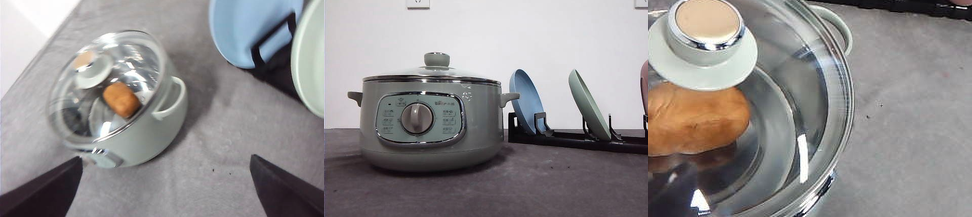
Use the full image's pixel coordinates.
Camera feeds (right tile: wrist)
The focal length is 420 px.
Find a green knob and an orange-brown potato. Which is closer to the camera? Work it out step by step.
Green knob: at (701, 28), depth ≈ 26.3 cm
Orange-brown potato: at (685, 120), depth ≈ 32.8 cm
Depths: 26.3 < 32.8
Closer to the camera: green knob
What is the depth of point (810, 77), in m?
0.392
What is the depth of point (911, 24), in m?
0.656
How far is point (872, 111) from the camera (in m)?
0.524
